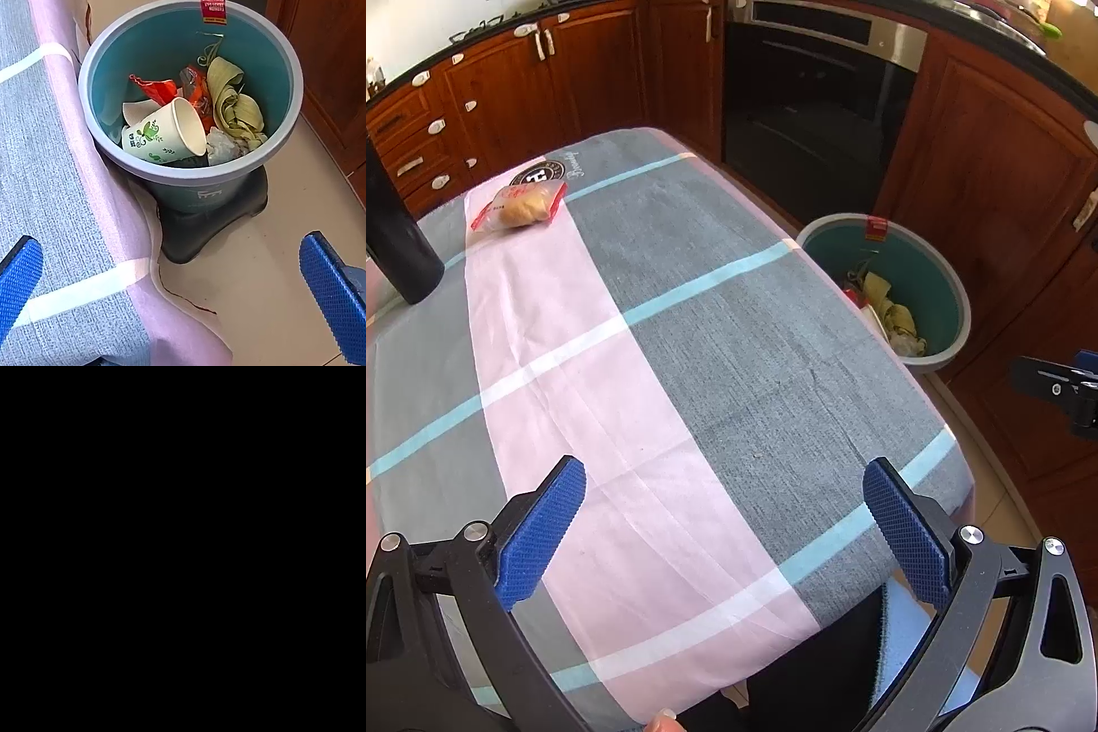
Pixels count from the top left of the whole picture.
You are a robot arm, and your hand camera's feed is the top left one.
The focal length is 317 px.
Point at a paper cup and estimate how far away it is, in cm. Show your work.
Pixel: (166, 134)
Edge pixels: (149, 113), (178, 160)
Apparent span = √((178 - 149)² + (160 - 113)²) = 55 px
Actual span ≈ 6.1 cm
Distance = focal length · actual span / apparent span = 317 · 6.1 / 55 = 35.2 cm
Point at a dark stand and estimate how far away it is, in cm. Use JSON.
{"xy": [212, 224], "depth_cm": 56.2}
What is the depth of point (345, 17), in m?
0.41
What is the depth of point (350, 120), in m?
0.52
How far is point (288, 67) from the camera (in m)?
0.31
